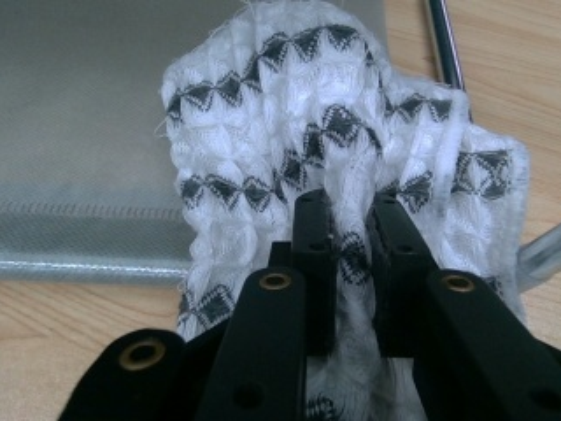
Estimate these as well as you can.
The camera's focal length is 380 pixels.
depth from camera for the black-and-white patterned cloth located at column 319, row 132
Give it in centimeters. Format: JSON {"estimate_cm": 8.9}
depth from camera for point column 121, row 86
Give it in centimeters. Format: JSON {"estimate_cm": 15.7}
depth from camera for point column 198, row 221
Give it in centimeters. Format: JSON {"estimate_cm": 9.7}
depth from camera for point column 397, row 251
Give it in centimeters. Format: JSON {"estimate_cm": 7.1}
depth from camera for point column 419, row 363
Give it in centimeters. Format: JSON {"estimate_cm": 7.2}
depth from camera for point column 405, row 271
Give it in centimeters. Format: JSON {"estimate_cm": 7.1}
